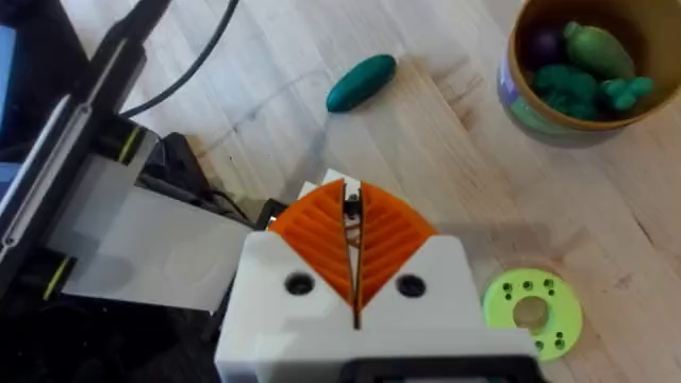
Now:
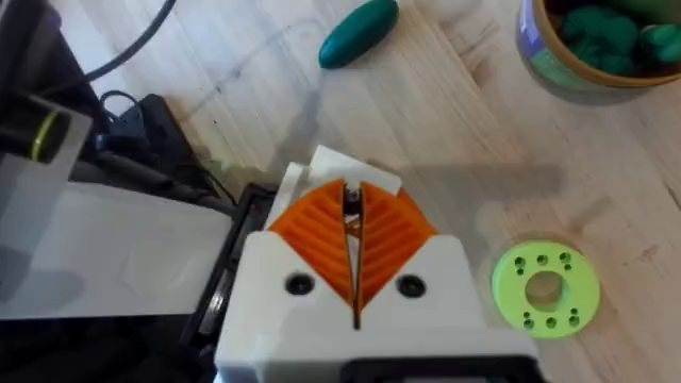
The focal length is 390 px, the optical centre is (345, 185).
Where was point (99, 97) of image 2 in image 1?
hidden
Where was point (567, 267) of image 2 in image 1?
[551, 292]
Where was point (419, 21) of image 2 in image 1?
[414, 74]
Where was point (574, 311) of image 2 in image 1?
[559, 334]
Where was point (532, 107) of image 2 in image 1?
[514, 149]
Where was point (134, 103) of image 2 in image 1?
[159, 140]
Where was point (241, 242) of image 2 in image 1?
hidden
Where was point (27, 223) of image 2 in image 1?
[101, 216]
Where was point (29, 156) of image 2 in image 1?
[117, 160]
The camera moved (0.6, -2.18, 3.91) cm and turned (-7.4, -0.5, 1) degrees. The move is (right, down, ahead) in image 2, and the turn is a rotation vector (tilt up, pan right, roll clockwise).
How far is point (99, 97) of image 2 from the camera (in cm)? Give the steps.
Same point in image 1: hidden, so can't triangulate
Estimated depth ~ 44.9 cm
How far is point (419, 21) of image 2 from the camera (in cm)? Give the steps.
Same point in image 1: (414, 74)
Lens distortion: small
Without the rotation = (414, 74) rotated by (7.4, 0.5, -1) degrees = (418, 16)
Parallax in y = 16 - 21 = -5 px, too small to triangulate
Estimated depth ~ 38.0 cm
